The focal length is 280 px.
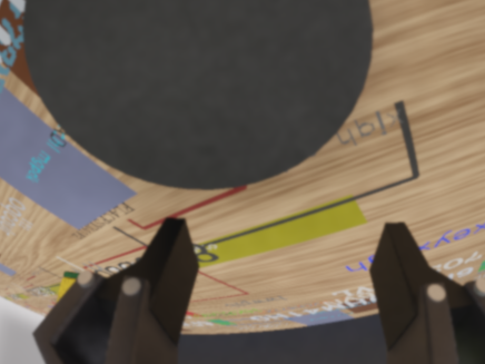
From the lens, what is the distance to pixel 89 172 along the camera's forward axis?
4.06 inches

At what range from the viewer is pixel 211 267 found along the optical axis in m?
0.17

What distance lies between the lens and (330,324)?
0.46 metres

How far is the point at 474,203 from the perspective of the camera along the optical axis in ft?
0.34

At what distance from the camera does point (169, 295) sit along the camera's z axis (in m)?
0.07

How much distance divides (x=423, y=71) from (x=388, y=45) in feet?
0.04

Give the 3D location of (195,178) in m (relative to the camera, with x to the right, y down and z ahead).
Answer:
(-0.017, -0.001, 0.096)

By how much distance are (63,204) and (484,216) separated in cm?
23.1

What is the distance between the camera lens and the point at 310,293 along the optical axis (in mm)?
209

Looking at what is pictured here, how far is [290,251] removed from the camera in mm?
147

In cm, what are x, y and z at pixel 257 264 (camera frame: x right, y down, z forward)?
(0.8, 5.0, 16.2)

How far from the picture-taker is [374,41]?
0.06 m

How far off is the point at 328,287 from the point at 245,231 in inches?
4.35
